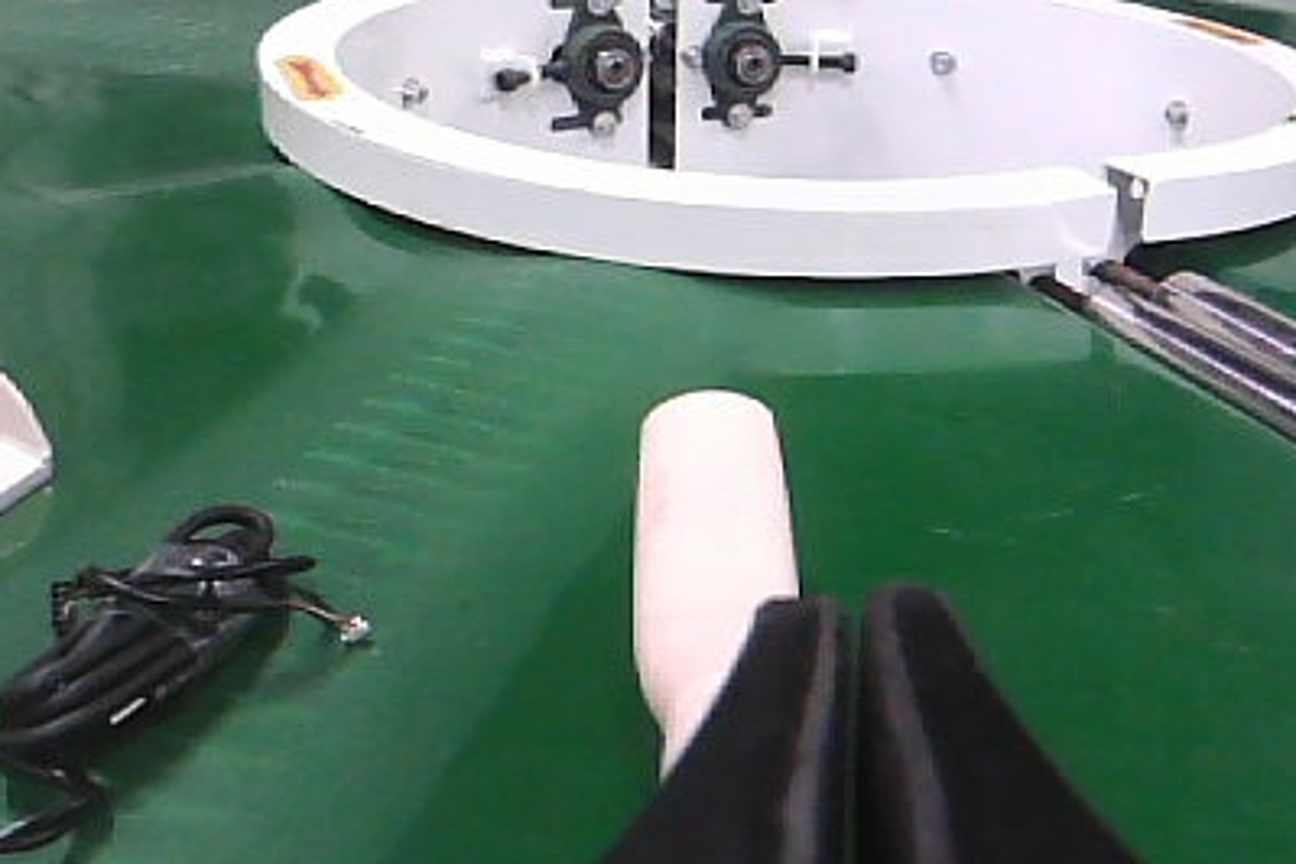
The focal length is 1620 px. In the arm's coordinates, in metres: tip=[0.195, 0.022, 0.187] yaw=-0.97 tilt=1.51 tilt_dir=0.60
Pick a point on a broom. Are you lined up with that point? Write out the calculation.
Broom: pixel (712, 524)
Where the gripper would land if lowered vertically: below the picture
Error right in the picture ≈ -0.019 m
Error up in the picture ≈ 0.241 m
Picture right, in the arm's axes = (cos(yaw), sin(yaw)) = (cos(-0.97), sin(-0.97)) = (0.565, -0.825)
Picture up, in the arm's axes = (-sin(yaw), cos(yaw)) = (0.825, 0.565)
Move = error right * picture right + error up * picture up = -0.019 * (0.565, -0.825) + 0.241 * (0.825, 0.565) = (0.188, 0.152) m
New position = tip + move = (0.195, 0.022) + (0.188, 0.152) = (0.383, 0.174) m
Distance to move = sqrt(0.188^2 + 0.152^2) = 0.242 m
Lined up (within 0.02 m)? 0.242 >= 0.02, so no
